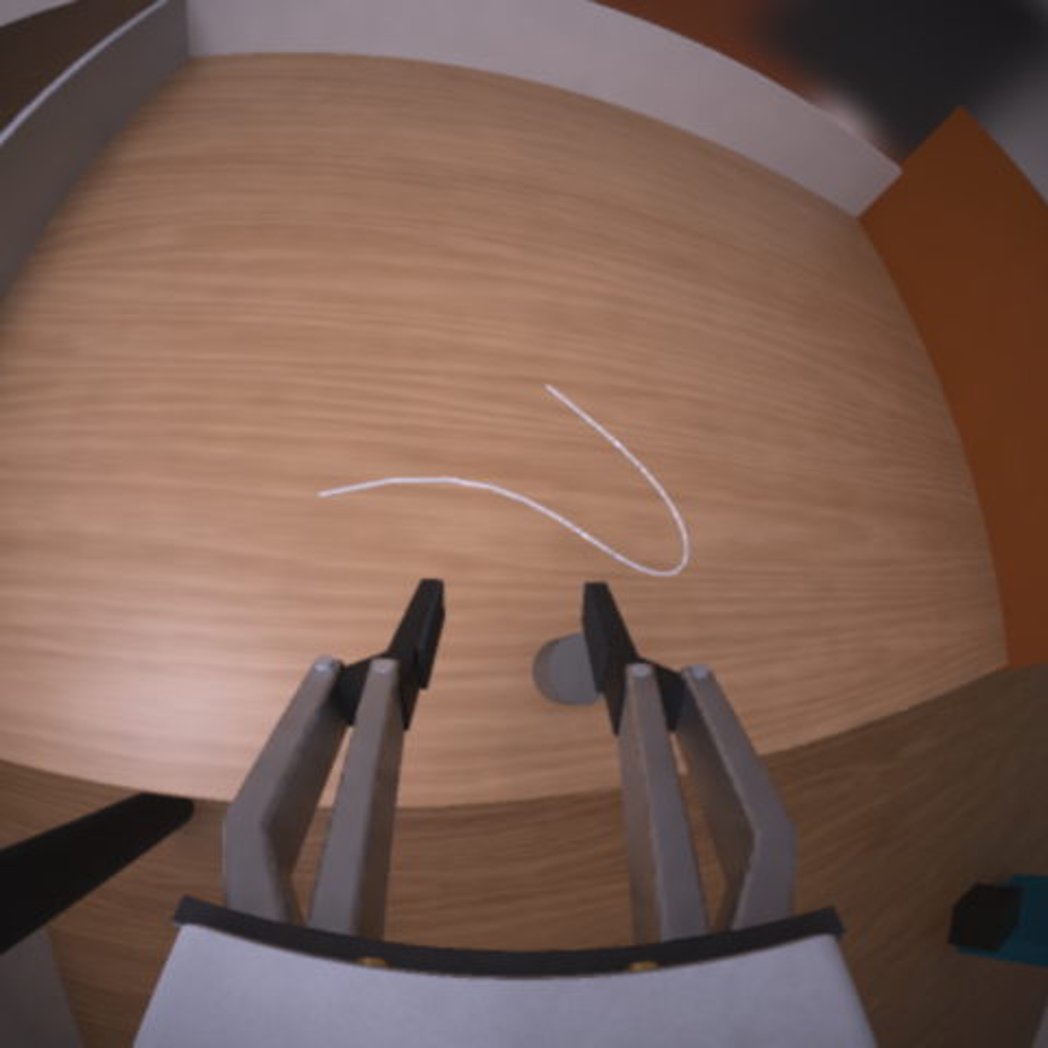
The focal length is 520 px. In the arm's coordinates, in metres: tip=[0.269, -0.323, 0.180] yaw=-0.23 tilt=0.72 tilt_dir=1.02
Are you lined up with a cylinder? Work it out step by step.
Cylinder: at (566, 671)
Going straight down, the gripper lands at: (436, 647)
Offset right in the picture ≈ 0.082 m
Offset up in the picture ≈ -0.016 m
Picture right, in the arm's axes = (cos(yaw), sin(yaw)) = (cos(-0.23), sin(-0.23)) = (0.974, -0.228)
Picture up, in the arm's axes = (-sin(yaw), cos(yaw)) = (0.228, 0.974)
Move = offset right × picture right + offset up × picture up = 0.082 × (0.974, -0.228) + (-0.016) × (0.228, 0.974) = (0.076, -0.034) m
Target = tip + move = (0.269, -0.323) + (0.076, -0.034) = (0.345, -0.357) m
Length of the move = √(0.076² + (-0.034)²) = 0.083 m
Lined up (within 0.02 m)? 0.083 ≥ 0.02, so no
